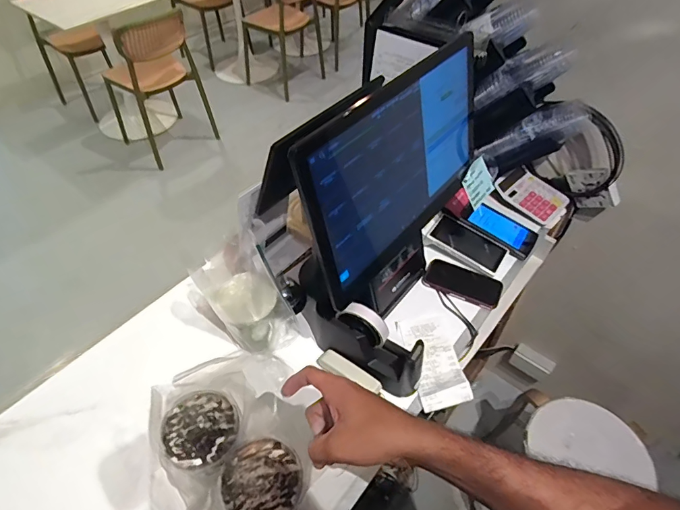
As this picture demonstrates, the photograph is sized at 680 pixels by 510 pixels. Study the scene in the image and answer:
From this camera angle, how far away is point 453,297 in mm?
786

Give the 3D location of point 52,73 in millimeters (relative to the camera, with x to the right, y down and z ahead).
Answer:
(-1568, -993, 2345)

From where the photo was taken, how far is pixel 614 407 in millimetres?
1243

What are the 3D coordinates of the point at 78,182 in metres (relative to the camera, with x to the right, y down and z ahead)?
(-1.223, -0.339, 2.008)

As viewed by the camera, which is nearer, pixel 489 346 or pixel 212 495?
pixel 212 495

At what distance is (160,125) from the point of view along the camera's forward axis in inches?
92.42

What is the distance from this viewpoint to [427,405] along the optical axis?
0.66 m

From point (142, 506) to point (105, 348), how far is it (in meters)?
0.26

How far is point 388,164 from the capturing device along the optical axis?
54.7cm

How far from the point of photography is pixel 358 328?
636 mm

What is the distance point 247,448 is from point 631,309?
3.286 feet

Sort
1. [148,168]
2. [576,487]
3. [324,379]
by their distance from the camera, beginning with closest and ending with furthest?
[576,487] → [324,379] → [148,168]

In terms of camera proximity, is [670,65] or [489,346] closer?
[670,65]

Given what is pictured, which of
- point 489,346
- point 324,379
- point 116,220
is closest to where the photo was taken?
point 324,379

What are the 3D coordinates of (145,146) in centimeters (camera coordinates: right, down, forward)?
(-102.6, -57.4, 226.3)

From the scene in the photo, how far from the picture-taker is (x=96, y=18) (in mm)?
2052

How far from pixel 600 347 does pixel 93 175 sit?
217.6 cm

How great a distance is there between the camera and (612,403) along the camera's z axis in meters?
1.25

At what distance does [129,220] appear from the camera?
1.88 meters

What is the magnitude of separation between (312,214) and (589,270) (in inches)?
34.64

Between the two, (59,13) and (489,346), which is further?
(59,13)

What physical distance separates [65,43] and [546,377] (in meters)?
2.58

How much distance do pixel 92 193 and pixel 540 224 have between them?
6.284 ft
